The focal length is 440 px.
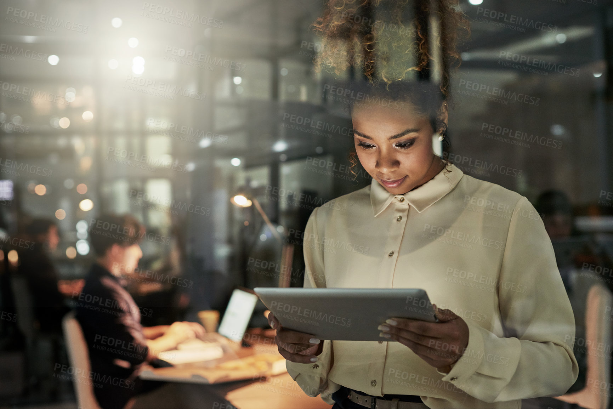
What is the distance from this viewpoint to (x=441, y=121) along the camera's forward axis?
4.46ft

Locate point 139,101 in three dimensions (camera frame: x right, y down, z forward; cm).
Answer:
(-142, -87, 375)

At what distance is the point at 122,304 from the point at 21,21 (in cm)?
241

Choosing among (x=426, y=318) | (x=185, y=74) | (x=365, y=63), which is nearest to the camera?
(x=426, y=318)

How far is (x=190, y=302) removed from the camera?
3.21 meters

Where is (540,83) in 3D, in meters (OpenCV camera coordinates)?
(0.98, -0.51, 1.87)

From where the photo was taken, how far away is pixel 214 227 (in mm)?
3102

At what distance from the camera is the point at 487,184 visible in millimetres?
1311

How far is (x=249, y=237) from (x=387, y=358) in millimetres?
1524

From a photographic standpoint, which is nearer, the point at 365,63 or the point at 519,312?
the point at 519,312

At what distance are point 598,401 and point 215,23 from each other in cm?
267

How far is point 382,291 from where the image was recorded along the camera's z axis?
0.98m

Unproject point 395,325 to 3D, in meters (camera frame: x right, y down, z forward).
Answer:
(0.21, 0.29, 1.04)

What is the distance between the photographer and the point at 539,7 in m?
1.80

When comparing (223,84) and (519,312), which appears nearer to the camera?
(519,312)

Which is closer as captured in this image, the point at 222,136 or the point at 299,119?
the point at 299,119

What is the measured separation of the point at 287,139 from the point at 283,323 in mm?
1359

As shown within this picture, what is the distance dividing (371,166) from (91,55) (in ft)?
10.4

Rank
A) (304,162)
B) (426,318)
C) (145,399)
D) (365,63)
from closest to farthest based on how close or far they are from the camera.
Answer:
(426,318) < (365,63) < (304,162) < (145,399)

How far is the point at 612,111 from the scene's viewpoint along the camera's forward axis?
2.24m

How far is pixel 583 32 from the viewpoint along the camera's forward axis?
6.36ft

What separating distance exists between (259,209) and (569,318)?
1475 millimetres

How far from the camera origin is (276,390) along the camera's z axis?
1814mm
